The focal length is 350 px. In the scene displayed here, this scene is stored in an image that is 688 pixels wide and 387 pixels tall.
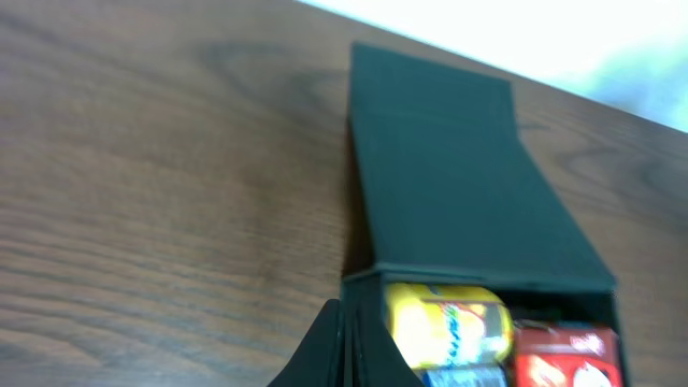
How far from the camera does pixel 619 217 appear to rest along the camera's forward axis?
409 mm

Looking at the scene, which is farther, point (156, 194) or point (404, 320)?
point (156, 194)

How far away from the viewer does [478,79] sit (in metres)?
0.401

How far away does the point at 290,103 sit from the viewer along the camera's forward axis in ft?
1.045

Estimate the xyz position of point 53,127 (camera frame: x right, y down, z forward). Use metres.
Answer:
(-0.216, -0.049, 0.254)

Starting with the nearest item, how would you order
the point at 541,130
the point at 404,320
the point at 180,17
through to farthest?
the point at 404,320, the point at 180,17, the point at 541,130

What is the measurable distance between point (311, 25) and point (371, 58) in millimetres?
69

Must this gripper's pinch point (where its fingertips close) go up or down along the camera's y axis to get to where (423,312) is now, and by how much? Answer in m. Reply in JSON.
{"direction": "down", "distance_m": 0.045}

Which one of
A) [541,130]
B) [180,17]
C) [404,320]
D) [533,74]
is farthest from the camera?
[533,74]

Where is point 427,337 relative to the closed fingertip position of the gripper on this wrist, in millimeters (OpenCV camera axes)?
(54, 60, 134)

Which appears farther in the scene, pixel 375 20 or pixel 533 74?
pixel 533 74

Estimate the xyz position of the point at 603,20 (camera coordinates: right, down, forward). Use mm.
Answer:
(282, -190, 379)

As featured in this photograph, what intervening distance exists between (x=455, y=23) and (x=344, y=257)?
304 mm

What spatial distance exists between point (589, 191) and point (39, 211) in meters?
0.525

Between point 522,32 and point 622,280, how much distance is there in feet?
0.990

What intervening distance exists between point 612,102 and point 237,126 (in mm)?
504

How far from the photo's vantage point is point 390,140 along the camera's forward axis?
0.320 m

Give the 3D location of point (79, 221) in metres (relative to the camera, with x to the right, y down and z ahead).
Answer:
(-0.187, 0.019, 0.242)

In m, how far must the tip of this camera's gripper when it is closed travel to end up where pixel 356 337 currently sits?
0.024

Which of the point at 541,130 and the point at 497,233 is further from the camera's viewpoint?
the point at 541,130

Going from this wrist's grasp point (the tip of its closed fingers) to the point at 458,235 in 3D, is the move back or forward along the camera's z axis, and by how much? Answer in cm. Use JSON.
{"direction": "forward", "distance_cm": 15.6}

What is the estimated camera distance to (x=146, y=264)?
247 millimetres

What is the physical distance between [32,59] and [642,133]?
0.674 m

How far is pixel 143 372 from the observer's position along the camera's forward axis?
22.9cm

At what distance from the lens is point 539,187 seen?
33.6 cm

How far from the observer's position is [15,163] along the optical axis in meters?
0.240

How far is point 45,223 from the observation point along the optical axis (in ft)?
0.773
